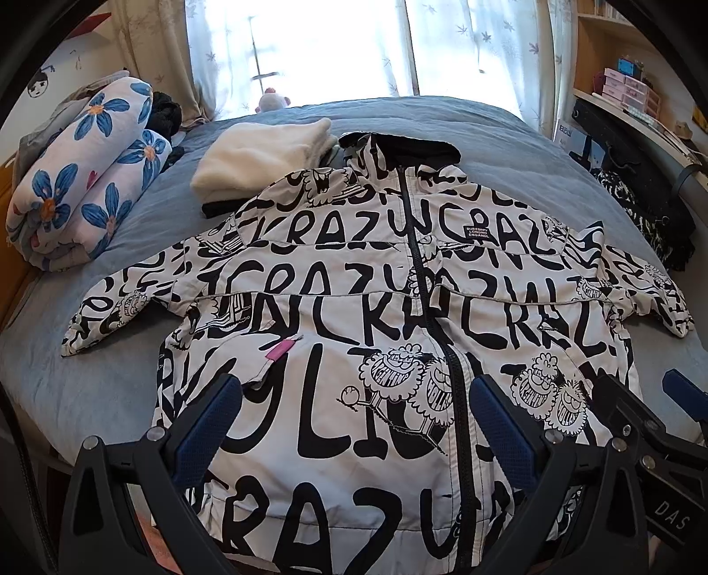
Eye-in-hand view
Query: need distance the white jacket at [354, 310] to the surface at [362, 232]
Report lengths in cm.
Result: Best guess: 15.4 centimetres.
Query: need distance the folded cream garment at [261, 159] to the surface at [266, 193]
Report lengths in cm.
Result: Best guess: 9.5 centimetres.
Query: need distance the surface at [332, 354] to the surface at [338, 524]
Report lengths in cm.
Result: Best guess: 15.8 centimetres.
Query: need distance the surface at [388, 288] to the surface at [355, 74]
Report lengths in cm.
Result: Best guess: 128.0 centimetres.
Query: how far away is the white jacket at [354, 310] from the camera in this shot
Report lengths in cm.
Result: 32.9 centimetres.
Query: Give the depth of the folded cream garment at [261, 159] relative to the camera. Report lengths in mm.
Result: I'd say 482 millimetres.
